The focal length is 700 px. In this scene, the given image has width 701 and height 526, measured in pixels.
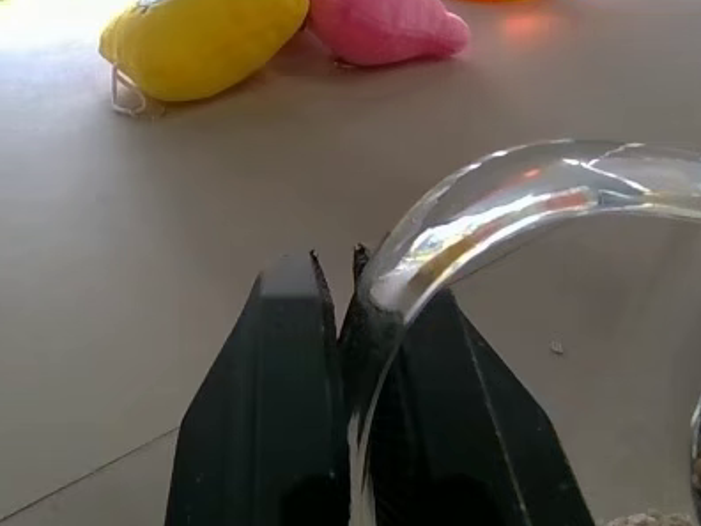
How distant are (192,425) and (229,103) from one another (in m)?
0.277

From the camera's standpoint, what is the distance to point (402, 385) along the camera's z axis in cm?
7.2

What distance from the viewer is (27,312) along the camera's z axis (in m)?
0.206

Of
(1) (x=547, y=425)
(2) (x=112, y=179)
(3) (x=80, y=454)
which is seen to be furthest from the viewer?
(2) (x=112, y=179)

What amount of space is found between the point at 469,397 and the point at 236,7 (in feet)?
0.909

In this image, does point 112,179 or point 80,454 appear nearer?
point 80,454

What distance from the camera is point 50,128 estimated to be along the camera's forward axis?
30.5 centimetres

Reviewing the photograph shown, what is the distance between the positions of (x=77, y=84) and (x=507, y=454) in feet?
1.096

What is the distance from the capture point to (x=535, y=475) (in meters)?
0.066

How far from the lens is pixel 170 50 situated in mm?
302

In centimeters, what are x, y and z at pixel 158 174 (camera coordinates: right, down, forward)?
(-7.6, -3.6, 27.5)

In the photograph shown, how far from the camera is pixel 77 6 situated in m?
0.440

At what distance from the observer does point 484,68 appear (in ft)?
1.198

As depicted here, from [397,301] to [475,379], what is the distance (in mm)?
13

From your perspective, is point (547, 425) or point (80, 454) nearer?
point (547, 425)

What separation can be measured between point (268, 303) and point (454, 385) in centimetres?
2.1

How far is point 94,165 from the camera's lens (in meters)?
0.279

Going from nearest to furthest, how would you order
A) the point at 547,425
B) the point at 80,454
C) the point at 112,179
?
the point at 547,425
the point at 80,454
the point at 112,179

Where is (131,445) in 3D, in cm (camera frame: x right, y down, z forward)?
(-5.3, 4.4, 16.9)

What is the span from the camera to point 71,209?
253 millimetres

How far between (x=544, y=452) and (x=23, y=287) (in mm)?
191

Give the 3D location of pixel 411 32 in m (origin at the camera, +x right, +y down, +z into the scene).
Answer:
(0.030, -0.115, 0.350)
